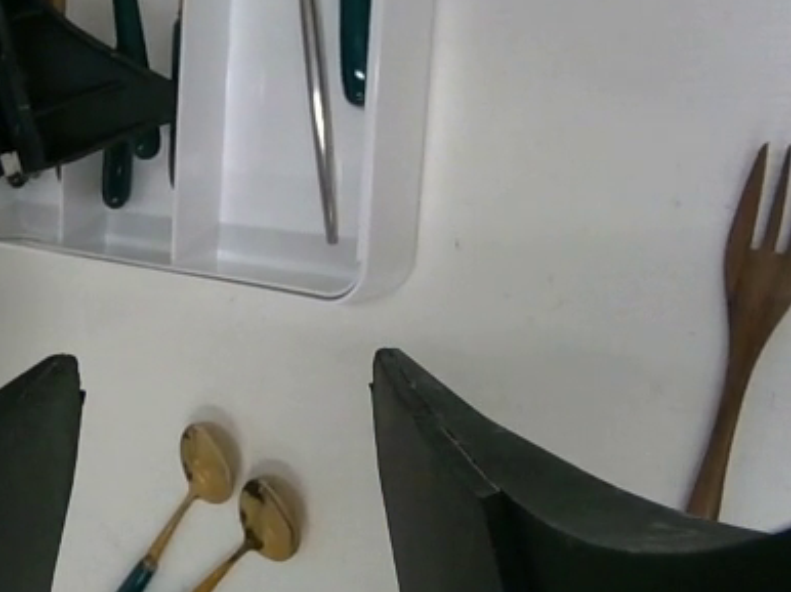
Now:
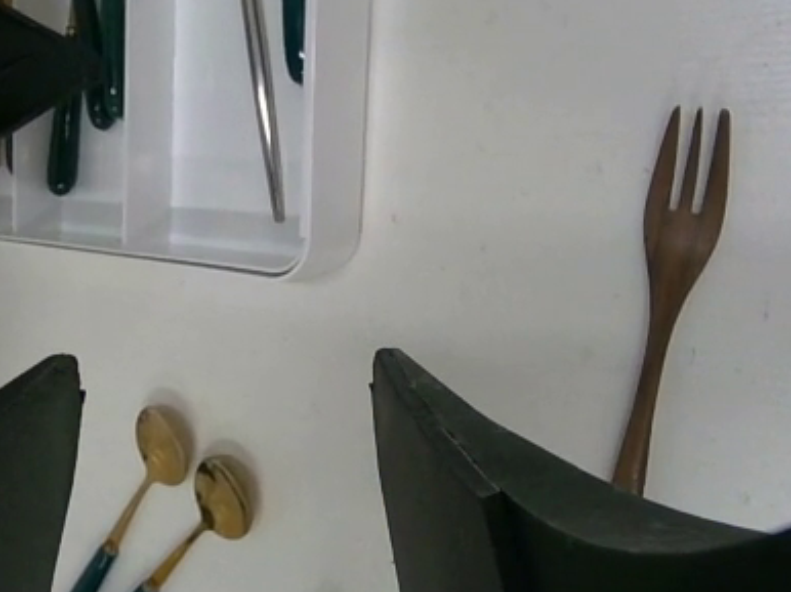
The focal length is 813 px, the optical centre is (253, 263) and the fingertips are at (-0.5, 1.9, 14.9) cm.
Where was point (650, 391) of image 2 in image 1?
[725, 436]
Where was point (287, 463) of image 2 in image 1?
[337, 486]
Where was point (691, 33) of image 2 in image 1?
[782, 68]
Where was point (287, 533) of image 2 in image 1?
[335, 557]
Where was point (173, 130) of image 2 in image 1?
[224, 146]
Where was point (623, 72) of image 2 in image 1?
[707, 105]
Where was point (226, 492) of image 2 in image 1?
[273, 513]
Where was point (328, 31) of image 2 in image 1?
[391, 53]
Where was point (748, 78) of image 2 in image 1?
out of view
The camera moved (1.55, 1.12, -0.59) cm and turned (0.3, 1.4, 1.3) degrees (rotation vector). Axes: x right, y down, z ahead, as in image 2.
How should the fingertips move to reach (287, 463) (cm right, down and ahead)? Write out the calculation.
In image 1: (337, 486)
Lens distortion: small
With the camera's turn undone = (337, 486) rotated by (-0.3, -1.4, -1.3) degrees = (322, 488)
Parallax in x = 322 - 287 = 35 px
Pixels from centre = 322 - 253 = 69 px
Depth = (focal length * move right - pixels from centre * move ahead) / parallax = (813 * 1.55 - 69 * (-0.59)) / 35 = (1260.15 - (-40.71)) / 35 = 1300.86 / 35 = 37.2 cm
Right of the camera = (x - centre x) * depth / focal length = (287 - 253) * 37.2 / 813 = 1.6 cm
Down from the camera = (y - centre y) * depth / focal length = (463 - 263) * 37.2 / 813 = 9.2 cm
From the fingertips = (right, down, depth) - fingertips = (1.6, 9.2, 37.2) - (-0.5, 1.9, 14.9) = (2.1, 7.3, 22.3) cm
If I closed now, would that point be between the fingertips? no
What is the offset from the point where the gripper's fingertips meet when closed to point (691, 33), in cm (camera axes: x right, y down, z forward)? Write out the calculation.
In image 1: (782, 68)
Lens distortion: small
With the camera's turn undone = (782, 68) rotated by (-0.3, -1.4, -1.3) degrees = (749, 64)
Parallax in x = 749 - 691 = 58 px
Pixels from centre = 749 - 253 = 496 px
Depth = (focal length * move right - pixels from centre * move ahead) / parallax = (813 * 1.55 - 496 * (-0.59)) / 58 = (1260.15 - (-292.64)) / 58 = 1552.79 / 58 = 26.8 cm
Right of the camera ≈ 14.7 cm
Down from the camera ≈ -7.7 cm
From the fingertips = (right, down, depth) - fingertips = (14.7, -7.7, 26.8) - (-0.5, 1.9, 14.9) = (15.2, -9.6, 11.9) cm
If I closed now, would that point be between the fingertips? no
